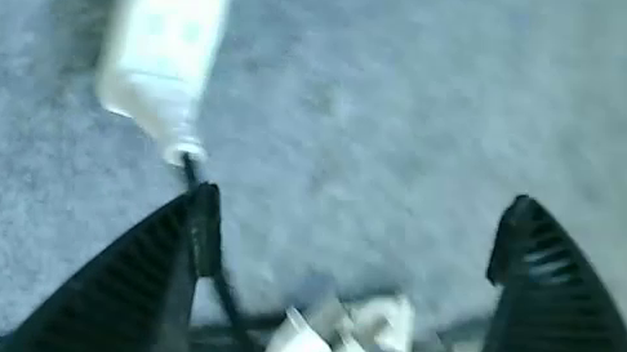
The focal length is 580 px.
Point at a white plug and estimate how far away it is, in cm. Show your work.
Pixel: (164, 32)
Edges: (105, 40), (214, 58)
Size in the image = √((214 - 105)² + (58 - 40)²) = 110 px
True size ≈ 3.7 cm
Distance from the camera = focal length × true size / size in the image = 580 × 3.7 / 110 = 19.5 cm
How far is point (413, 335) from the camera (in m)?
0.260
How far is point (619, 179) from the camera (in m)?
0.258
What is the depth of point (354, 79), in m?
0.220
